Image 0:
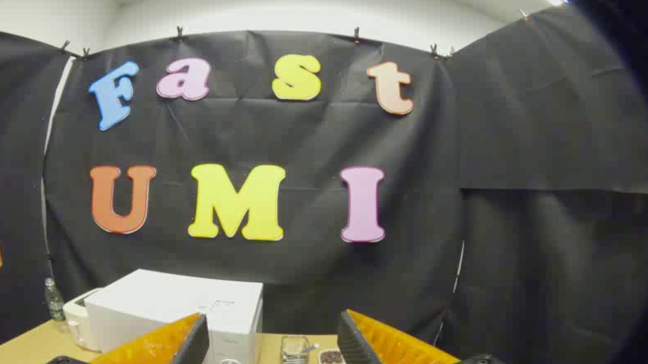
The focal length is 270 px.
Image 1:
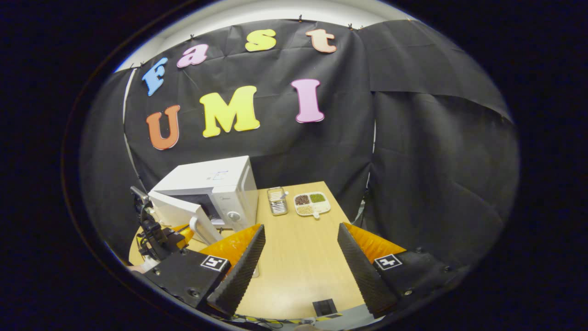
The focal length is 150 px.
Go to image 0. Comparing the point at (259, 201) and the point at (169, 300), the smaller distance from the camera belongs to the point at (169, 300).
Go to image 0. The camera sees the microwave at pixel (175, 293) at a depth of 52.5 cm.
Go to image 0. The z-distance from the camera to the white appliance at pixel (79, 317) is 36.8 cm.
